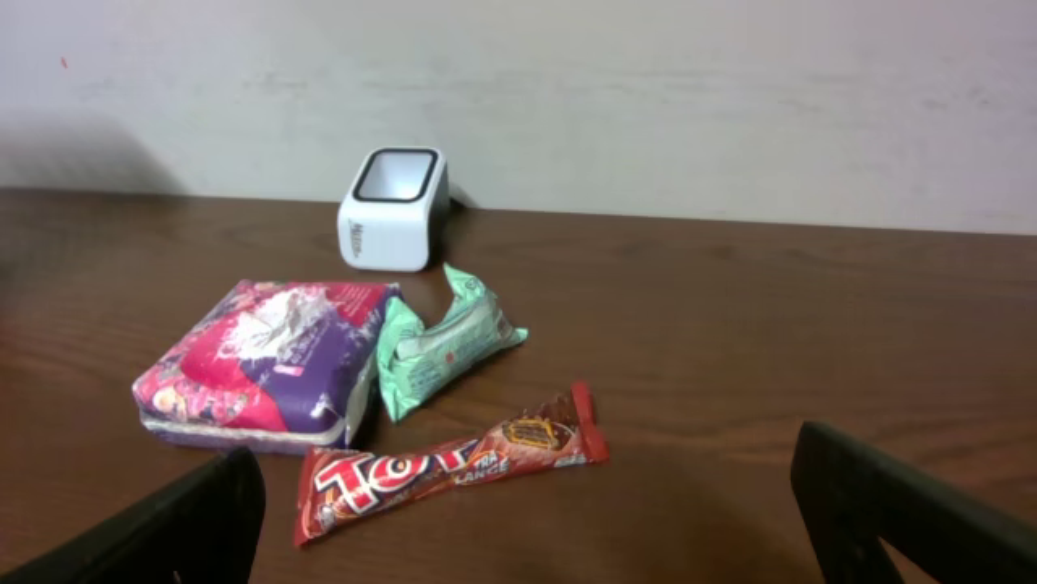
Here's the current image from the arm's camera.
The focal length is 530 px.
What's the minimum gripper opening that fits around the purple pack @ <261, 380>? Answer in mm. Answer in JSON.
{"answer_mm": 126}
